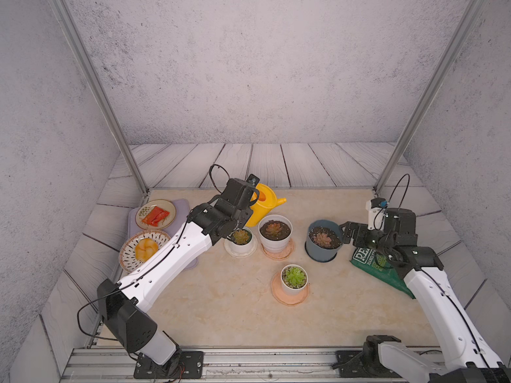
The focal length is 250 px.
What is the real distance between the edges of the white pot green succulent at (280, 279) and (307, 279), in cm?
9.3
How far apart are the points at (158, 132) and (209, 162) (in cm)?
25.1
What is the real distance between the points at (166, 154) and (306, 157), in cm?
63.9
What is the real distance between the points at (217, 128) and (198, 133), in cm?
8.6
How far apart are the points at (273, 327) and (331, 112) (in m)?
0.821
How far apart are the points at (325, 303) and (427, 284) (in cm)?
43.9
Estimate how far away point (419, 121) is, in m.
0.966
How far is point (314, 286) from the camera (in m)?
0.912
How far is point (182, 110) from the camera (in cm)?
97.0
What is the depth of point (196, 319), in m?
0.841
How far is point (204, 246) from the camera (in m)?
0.503
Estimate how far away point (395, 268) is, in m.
0.555
